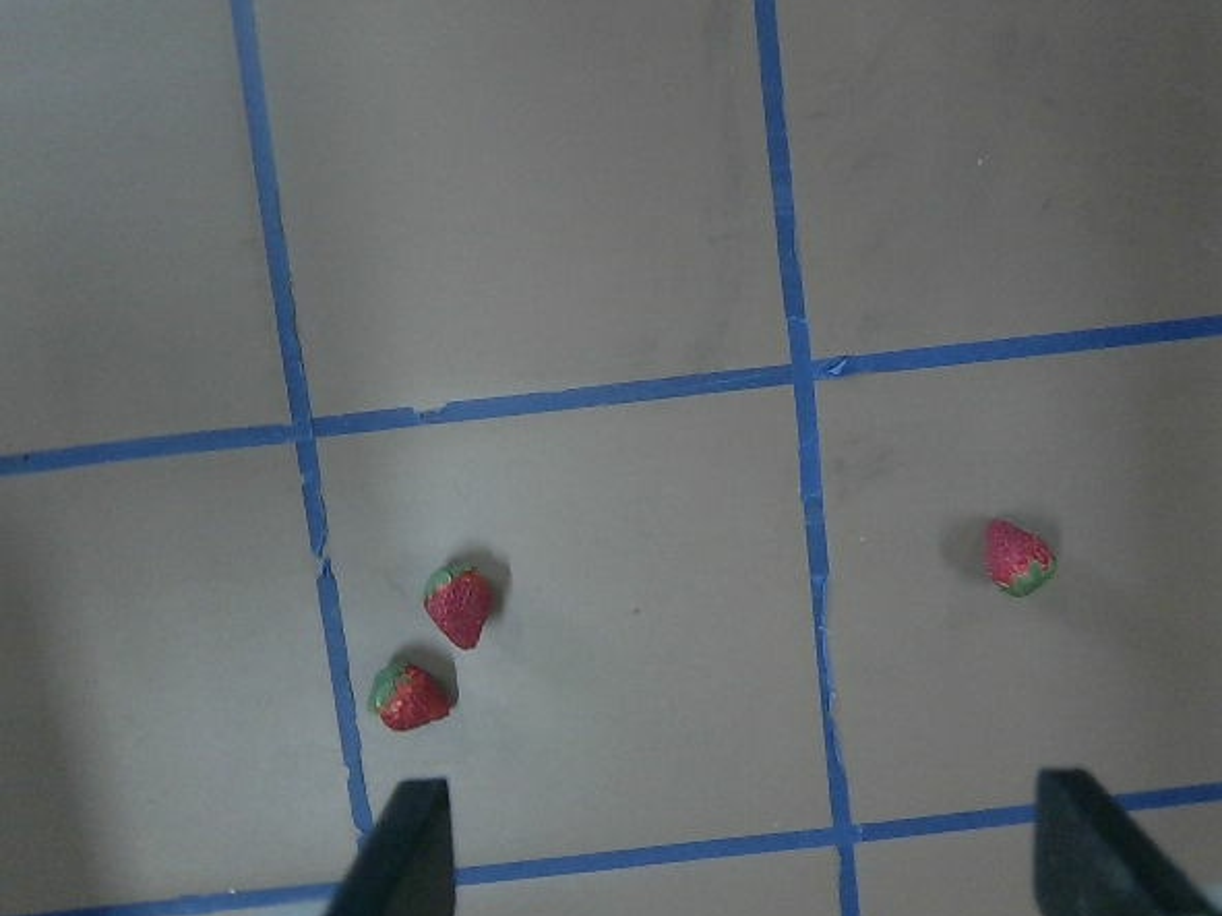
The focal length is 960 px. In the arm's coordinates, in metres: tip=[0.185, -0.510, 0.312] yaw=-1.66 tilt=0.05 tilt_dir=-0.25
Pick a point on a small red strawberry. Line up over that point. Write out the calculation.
Small red strawberry: at (1022, 561)
Spot straight below the gripper: (691, 531)
Offset right in the image ~ 0.153 m
Offset up in the image ~ -0.014 m
Image right, in the arm's axes = (cos(yaw), sin(yaw)) = (cos(-1.66), sin(-1.66)) = (-0.089, -0.996)
Image up, in the arm's axes = (-sin(yaw), cos(yaw)) = (0.996, -0.089)
Move = offset right * image right + offset up * image up = 0.153 * (-0.089, -0.996) + (-0.014) * (0.996, -0.089) = (-0.028, -0.151) m
New position = tip + move = (0.185, -0.510) + (-0.028, -0.151) = (0.157, -0.661) m
Length of the move = sqrt((-0.028)**2 + (-0.151)**2) = 0.154 m
Lined up to begin with (within 0.02 m)? 0.154 >= 0.02, so no
